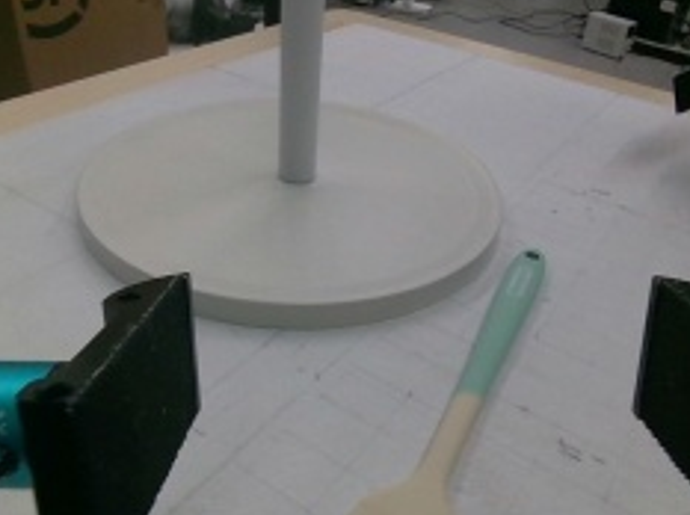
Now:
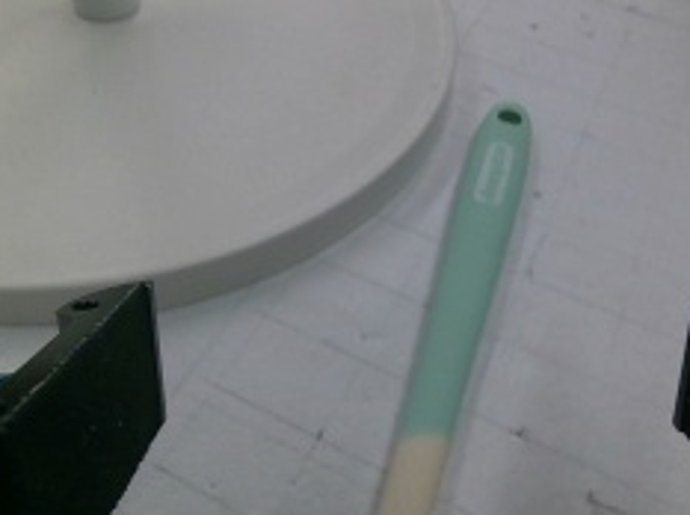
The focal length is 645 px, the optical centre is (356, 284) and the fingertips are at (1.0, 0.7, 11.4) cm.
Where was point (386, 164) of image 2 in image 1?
[454, 269]
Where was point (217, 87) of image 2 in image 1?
[359, 222]
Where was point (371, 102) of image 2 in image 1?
[448, 238]
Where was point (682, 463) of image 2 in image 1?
[618, 433]
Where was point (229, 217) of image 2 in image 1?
[362, 284]
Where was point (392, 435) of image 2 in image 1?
[450, 398]
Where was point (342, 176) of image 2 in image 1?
[429, 272]
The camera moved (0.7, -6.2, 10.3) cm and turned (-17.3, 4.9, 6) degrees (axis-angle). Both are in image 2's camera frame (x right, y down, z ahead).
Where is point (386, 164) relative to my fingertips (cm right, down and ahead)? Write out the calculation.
Match in image 1: (454, 269)
Lens distortion: small
With the camera's turn undone = (454, 269) rotated by (17.3, -4.9, -6) degrees = (389, 60)
Shift in y = 60 − 164 = -104 px
Pixels from centre = 60 − 284 = -224 px
Depth = (focal length × move down − pixels from centre × move ahead) / shift = (645 × (-6.2) − (-224) × 10.3) / (-104) = (-3999 − (-2307.2)) / (-104) = -1691.8 / (-104) = 16.3 cm
Right of the camera = (x − centre x) × depth / focal length = (386 − 356) × 16.3 / 645 = 0.8 cm
Down from the camera = (y − centre y) × depth / focal length = (164 − 284) × 16.3 / 645 = -3.0 cm
Offset = (right, down, depth) − fingertips = (0.8, -3.0, 16.3) − (1.0, 0.7, 11.4) = (-0.2, -3.7, 4.9) cm
Would the fingertips close on that exact spot? no
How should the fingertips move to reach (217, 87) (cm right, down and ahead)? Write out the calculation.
Match in image 1: (359, 222)
Lens distortion: small
With the camera's turn undone = (359, 222) rotated by (17.3, -4.9, -6) degrees = (284, 16)
Shift in y = 16 − 87 = -71 px
Pixels from centre = 16 − 284 = -268 px
Depth = (focal length × move down − pixels from centre × move ahead) / shift = (645 × (-6.2) − (-268) × 10.3) / (-71) = (-3999 − (-2760.4)) / (-71) = -1238.6 / (-71) = 17.4 cm
Right of the camera = (x − centre x) × depth / focal length = (217 − 356) × 17.4 / 645 = -3.7 cm
Down from the camera = (y − centre y) × depth / focal length = (87 − 284) × 17.4 / 645 = -5.3 cm
Offset = (right, down, depth) − fingertips = (-3.7, -5.3, 17.4) − (1.0, 0.7, 11.4) = (-4.7, -6.0, 6.0) cm
Would the fingertips close on that exact spot? no
